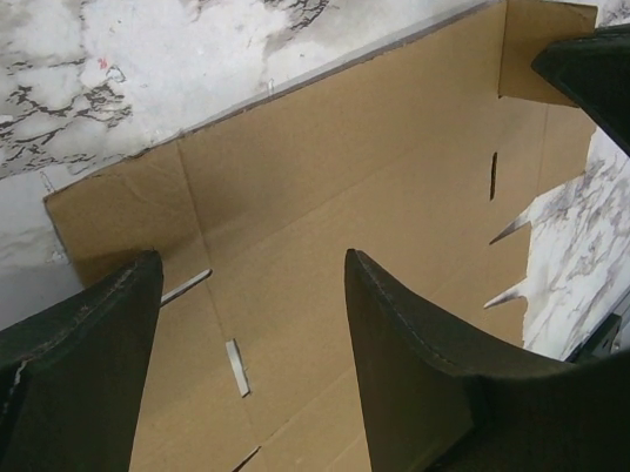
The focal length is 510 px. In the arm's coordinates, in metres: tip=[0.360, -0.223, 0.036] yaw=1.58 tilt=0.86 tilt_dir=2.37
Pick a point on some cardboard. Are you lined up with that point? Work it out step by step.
Cardboard: at (359, 163)
Where the gripper would land, going straight down: (211, 240)
Gap right in the image: about 0.067 m
Gap up in the image: about 0.015 m
Image right, in the arm's axes = (cos(yaw), sin(yaw)) = (cos(1.58), sin(1.58)) = (-0.009, 1.000)
Image up, in the arm's axes = (-sin(yaw), cos(yaw)) = (-1.000, -0.009)
Move = gap right * image right + gap up * image up = 0.067 * (-0.009, 1.000) + 0.015 * (-1.000, -0.009) = (-0.016, 0.067) m
Goal = tip + move = (0.360, -0.223) + (-0.016, 0.067) = (0.344, -0.156) m
Distance to move = sqrt((-0.016)^2 + 0.067^2) = 0.069 m
Lined up (within 0.02 m)? 0.069 >= 0.02, so no
